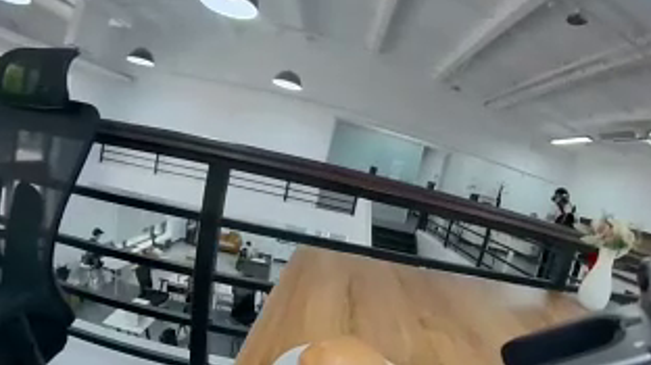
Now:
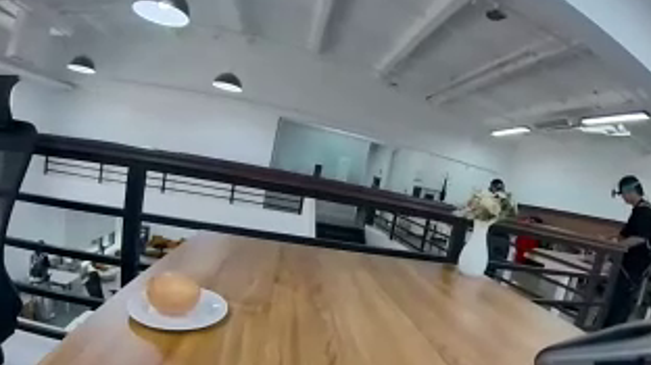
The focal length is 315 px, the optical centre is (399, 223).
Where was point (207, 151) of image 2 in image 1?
[263, 147]
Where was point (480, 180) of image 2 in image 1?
[538, 189]
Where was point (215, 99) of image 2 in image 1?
[274, 96]
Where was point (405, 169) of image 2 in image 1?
[459, 175]
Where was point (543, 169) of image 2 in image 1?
[603, 181]
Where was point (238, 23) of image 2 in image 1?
[299, 21]
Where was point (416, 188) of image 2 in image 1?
[473, 195]
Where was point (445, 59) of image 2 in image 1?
[509, 63]
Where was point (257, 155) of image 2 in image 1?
[314, 154]
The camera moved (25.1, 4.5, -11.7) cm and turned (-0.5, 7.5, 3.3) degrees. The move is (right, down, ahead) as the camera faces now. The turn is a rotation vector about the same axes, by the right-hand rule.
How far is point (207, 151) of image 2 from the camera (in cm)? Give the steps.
Same point in image 1: (263, 147)
Lens distortion: too large to triangulate
Estimated depth ~ 553.3 cm
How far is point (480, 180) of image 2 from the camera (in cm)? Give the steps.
Same point in image 1: (538, 189)
Lens distortion: too large to triangulate
Estimated depth ~ 665.9 cm
